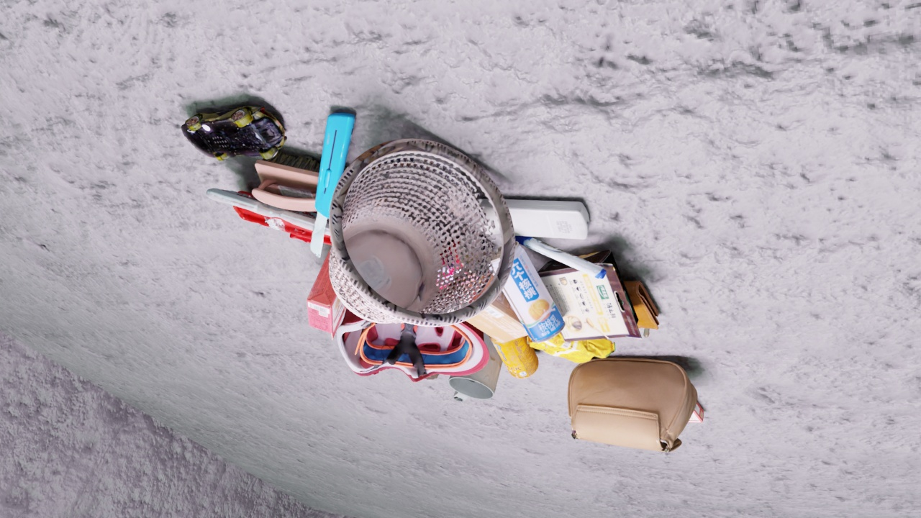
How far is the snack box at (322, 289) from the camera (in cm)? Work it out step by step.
Endpoints: (329, 251), (332, 335)
Real size ≈ 14.1 cm
Size in pixels = sqrt((332 - 329)^2 + (335 - 251)^2) = 84 px
Focal length ≈ 660 px
Distance from the camera = focal length * real size / size in pixels = 660 * 14.1 / 84 = 110.8 cm
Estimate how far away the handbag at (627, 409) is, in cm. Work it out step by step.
Endpoints: (567, 395), (703, 410)
Real size ≈ 22.3 cm
Size in pixels = sqrt((703 - 567)^2 + (410 - 395)^2) = 137 px
Distance from the camera = focal length * real size / size in pixels = 660 * 22.3 / 137 = 107.4 cm
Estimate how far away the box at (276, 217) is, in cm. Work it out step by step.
Endpoints: (206, 194), (329, 232)
Real size ≈ 19.0 cm
Size in pixels = sqrt((329 - 206)^2 + (232 - 194)^2) = 129 px
Distance from the camera = focal length * real size / size in pixels = 660 * 19.0 / 129 = 97.2 cm
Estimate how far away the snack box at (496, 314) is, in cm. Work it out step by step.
Endpoints: (495, 298), (525, 336)
Real size ≈ 7.1 cm
Size in pixels = sqrt((525 - 495)^2 + (336 - 298)^2) = 48 px
Distance from the camera = focal length * real size / size in pixels = 660 * 7.1 / 48 = 97.6 cm
